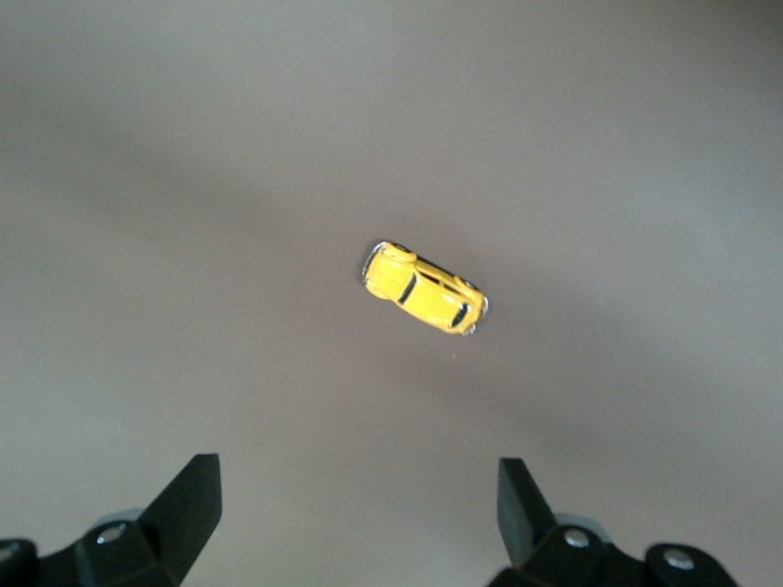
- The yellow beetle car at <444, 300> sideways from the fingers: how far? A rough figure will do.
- Right: 54 mm.
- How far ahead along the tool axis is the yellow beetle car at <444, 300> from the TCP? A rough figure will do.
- 231 mm.
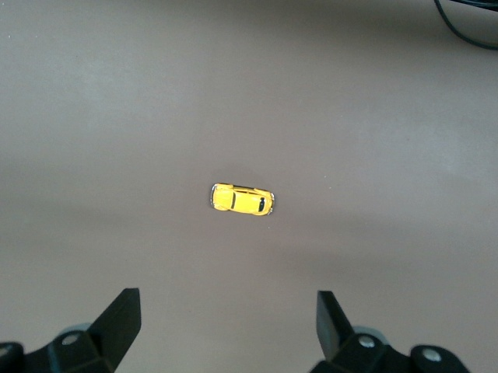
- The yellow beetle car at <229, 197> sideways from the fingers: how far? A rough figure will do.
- Left: 23 mm.
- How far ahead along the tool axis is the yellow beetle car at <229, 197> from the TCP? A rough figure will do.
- 361 mm.
